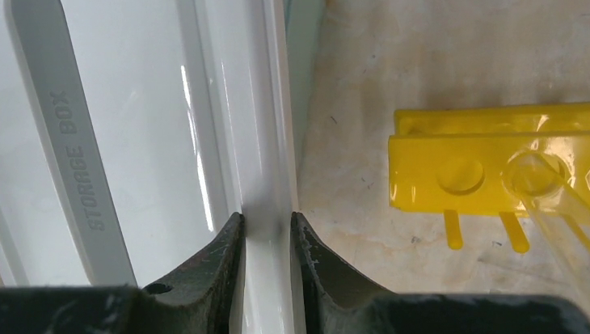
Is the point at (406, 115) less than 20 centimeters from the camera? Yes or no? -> No
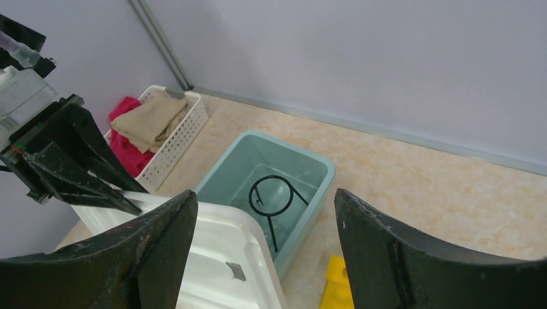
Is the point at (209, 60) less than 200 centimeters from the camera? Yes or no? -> Yes
